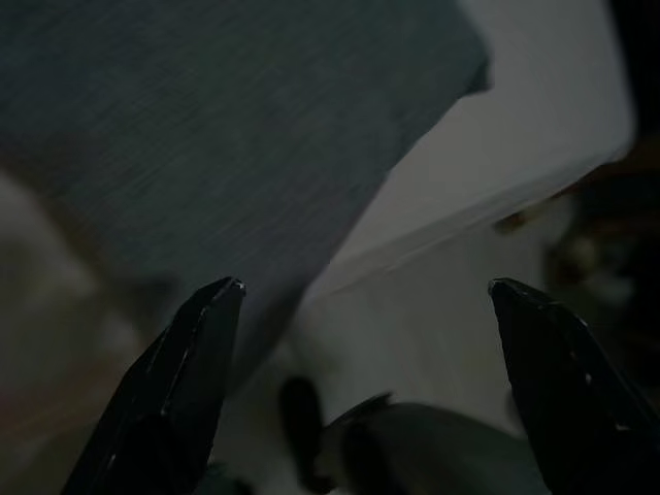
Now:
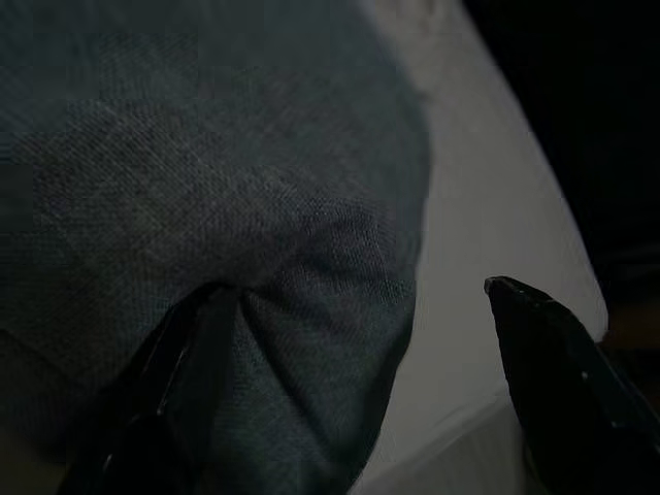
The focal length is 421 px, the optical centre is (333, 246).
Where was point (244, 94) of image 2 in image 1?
out of view
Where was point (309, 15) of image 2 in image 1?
out of view
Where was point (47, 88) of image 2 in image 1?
out of view
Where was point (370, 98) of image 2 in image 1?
out of view
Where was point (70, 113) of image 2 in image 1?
out of view
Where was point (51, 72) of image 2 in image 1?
out of view
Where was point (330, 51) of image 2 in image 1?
out of view
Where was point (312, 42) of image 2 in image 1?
out of view
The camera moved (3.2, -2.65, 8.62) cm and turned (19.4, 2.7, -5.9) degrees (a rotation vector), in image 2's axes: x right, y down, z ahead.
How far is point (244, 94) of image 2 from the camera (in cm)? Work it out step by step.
In image 1: out of view, so can't triangulate
Estimated depth ≈ 11.2 cm
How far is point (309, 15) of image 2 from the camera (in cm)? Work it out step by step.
In image 1: out of view, so can't triangulate
Estimated depth ≈ 15.8 cm
